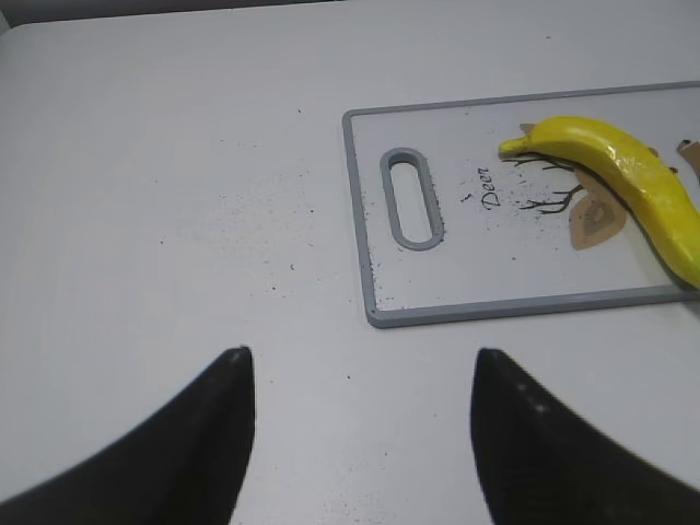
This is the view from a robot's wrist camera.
Question: The banana, left or right of the fingertips, and how much? I need it in millimeters. Reply in plain English.
Answer: Close to 207 mm right.

Question: What is the projected distance from the fingertips to the banana along the approach direction? I need it in millimeters. Reply in plain English.
Answer: Estimated 288 mm.

